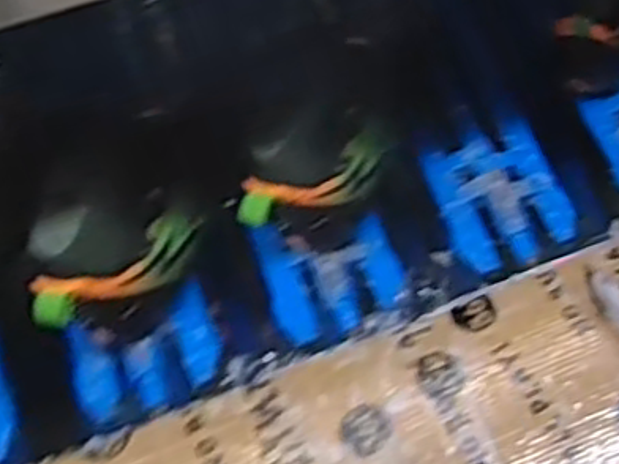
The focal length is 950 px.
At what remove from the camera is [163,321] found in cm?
74.7

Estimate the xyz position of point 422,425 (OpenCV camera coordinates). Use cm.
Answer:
(7.4, 12.8, 63.5)

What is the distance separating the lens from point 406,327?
26.41 inches

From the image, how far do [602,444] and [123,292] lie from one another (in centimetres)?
33.2

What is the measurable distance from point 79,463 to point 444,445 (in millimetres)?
231

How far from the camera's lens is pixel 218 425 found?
2.177 ft

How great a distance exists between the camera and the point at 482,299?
66.9 centimetres

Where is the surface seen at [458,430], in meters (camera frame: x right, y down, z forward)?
(0.097, 0.131, 0.627)

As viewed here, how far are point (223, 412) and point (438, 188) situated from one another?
0.24 meters

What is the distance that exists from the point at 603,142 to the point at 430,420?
285mm

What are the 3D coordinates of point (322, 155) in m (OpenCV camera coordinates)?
(0.012, -0.053, 0.693)

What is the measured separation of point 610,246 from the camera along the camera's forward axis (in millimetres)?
668

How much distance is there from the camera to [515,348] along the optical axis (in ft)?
2.12

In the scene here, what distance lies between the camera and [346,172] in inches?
27.77

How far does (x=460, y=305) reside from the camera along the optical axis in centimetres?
66.9

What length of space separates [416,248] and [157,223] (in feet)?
0.61

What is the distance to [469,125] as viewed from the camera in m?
0.79
